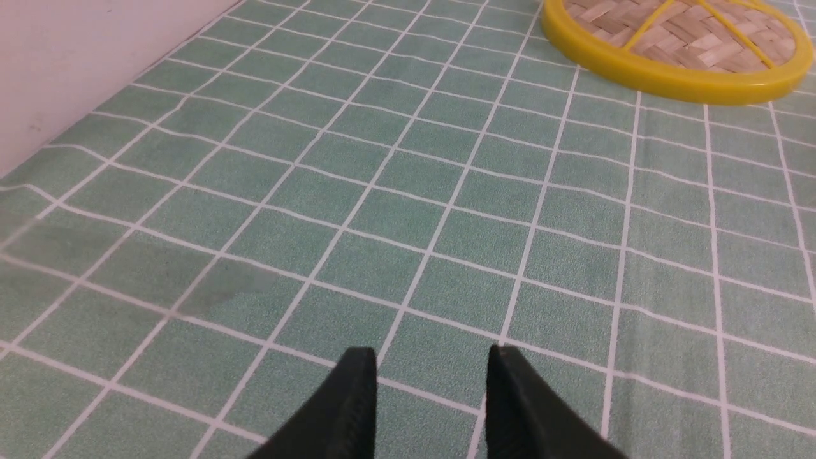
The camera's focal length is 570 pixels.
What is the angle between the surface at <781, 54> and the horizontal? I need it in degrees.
12
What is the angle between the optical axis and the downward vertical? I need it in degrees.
46
